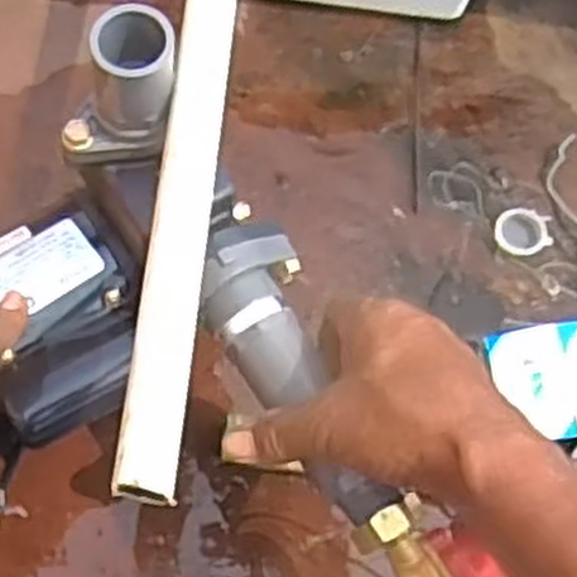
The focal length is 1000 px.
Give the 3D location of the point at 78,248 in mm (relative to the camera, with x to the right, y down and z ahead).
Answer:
(-122, -24, 569)

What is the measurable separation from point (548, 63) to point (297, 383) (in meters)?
0.43

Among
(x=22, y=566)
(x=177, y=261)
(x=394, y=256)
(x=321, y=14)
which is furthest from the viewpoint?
(x=321, y=14)

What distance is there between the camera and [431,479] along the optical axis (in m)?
0.43

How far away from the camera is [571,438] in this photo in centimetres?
66.7

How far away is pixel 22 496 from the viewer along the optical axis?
63.5 centimetres

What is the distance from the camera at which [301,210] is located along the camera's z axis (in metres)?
0.74

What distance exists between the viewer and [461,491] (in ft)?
1.37

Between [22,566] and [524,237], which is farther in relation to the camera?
[524,237]

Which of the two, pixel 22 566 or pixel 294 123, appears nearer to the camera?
pixel 22 566

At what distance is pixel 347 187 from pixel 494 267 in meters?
0.12

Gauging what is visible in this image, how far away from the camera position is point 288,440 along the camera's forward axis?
48.4cm

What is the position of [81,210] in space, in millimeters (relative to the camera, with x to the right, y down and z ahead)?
(-125, -47, 593)

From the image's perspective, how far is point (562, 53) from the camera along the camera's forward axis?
0.83m

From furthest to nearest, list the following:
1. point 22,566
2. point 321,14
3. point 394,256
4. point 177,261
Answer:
point 321,14 > point 394,256 > point 22,566 > point 177,261

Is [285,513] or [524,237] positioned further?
[524,237]

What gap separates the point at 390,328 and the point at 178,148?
0.13 m

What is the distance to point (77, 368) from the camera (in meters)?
0.55

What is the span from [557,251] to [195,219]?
1.219ft

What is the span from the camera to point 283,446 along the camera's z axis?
0.49 metres

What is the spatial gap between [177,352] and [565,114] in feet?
1.57

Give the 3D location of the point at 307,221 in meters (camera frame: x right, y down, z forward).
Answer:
(0.012, -0.048, 0.739)

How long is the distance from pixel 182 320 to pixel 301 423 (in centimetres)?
7.8
